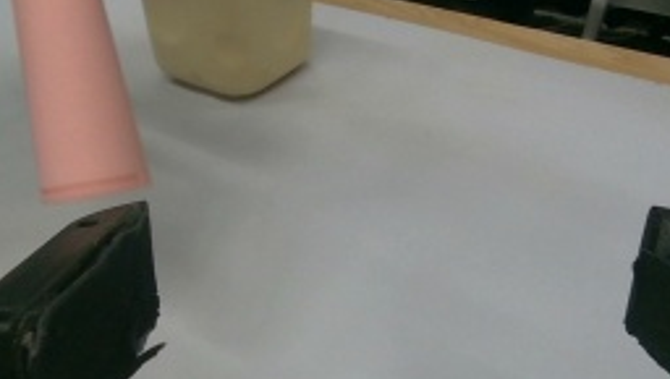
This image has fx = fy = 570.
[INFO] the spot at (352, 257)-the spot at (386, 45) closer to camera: spot at (352, 257)
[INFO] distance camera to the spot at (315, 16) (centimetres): 46
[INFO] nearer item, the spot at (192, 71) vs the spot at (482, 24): spot at (192, 71)
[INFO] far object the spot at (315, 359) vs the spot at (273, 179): spot at (273, 179)
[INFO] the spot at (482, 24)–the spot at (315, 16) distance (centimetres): 15
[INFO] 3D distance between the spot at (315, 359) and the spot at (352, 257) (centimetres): 5
